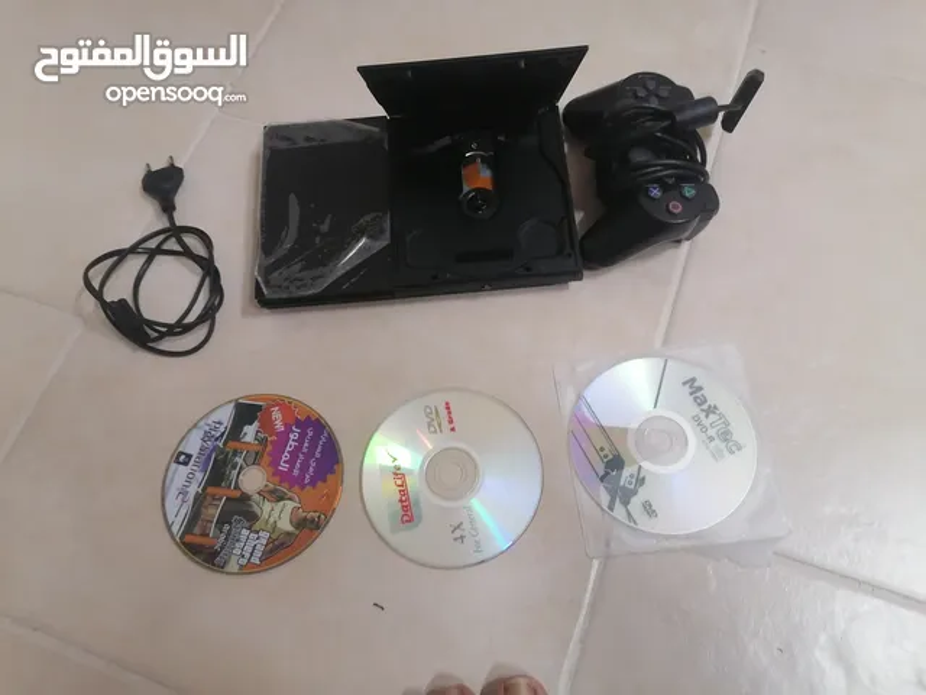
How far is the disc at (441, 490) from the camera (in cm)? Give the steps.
Edge pixels: (360, 479), (543, 479)
Real size ≈ 12.0 cm
Apparent size = 543 - 360 = 183 px
Focal length ≈ 720 px
Distance from the camera = focal length × real size / apparent size = 720 × 12.0 / 183 = 47.2 cm
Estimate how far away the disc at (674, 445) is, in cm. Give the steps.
Edge pixels: (568, 443), (757, 443)
Real size ≈ 12.4 cm
Apparent size = 757 - 568 = 189 px
Distance from the camera = focal length × real size / apparent size = 720 × 12.4 / 189 = 47.2 cm
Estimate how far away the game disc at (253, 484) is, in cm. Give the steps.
Edge pixels: (161, 485), (343, 485)
Real size ≈ 12.0 cm
Apparent size = 343 - 161 = 182 px
Distance from the camera = focal length × real size / apparent size = 720 × 12.0 / 182 = 47.5 cm
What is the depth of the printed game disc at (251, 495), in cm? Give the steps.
Edge pixels: (161, 484), (342, 484)
Real size ≈ 11.9 cm
Apparent size = 342 - 161 = 181 px
Distance from the camera = focal length × real size / apparent size = 720 × 11.9 / 181 = 47.3 cm
